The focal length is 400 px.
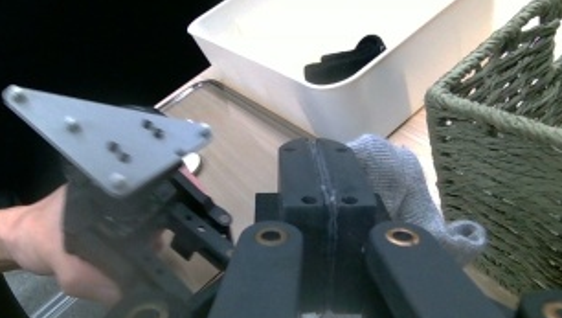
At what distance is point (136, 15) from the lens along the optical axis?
124.8 cm

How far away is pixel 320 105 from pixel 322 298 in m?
0.226

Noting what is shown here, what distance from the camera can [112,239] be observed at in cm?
21.3

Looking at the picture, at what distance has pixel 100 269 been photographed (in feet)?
0.694

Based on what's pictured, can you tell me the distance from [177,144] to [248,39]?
336 millimetres

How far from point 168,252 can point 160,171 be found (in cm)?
15.3

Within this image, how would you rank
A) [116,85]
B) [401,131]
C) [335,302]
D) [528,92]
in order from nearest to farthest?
[335,302], [528,92], [401,131], [116,85]

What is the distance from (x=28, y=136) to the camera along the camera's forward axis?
3.943 ft

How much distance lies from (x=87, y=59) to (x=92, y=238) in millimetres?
1174

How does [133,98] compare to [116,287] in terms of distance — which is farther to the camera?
[133,98]

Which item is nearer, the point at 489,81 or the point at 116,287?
the point at 489,81

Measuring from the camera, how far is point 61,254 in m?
0.214

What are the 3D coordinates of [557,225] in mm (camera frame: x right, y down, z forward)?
(106, 25, 154)

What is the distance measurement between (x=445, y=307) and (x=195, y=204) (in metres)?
0.211

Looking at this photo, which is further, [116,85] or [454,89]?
[116,85]

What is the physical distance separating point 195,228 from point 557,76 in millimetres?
224

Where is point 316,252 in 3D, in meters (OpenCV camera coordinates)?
(0.007, 0.019, 0.080)

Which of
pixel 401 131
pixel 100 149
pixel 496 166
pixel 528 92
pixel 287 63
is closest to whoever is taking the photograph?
pixel 496 166

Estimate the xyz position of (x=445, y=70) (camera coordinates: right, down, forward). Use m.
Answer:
(0.136, -0.073, 0.329)

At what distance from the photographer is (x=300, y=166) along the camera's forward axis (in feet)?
0.300

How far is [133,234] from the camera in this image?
0.221 meters

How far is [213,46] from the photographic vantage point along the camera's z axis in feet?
1.375

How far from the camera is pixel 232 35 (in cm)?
50.8
